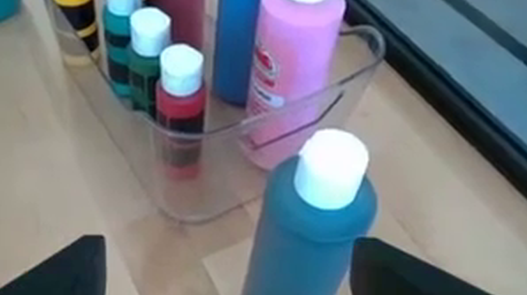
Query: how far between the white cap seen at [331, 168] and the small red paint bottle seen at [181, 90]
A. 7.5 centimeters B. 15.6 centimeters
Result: B.
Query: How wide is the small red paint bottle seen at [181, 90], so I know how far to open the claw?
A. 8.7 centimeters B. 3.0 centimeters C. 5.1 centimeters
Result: B.
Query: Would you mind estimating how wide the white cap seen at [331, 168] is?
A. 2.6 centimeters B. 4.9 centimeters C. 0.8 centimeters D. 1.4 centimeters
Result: A.
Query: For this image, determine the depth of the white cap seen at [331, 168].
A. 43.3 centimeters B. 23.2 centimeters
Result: B.
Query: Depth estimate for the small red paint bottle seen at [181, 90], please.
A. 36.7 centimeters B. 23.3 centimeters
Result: A.
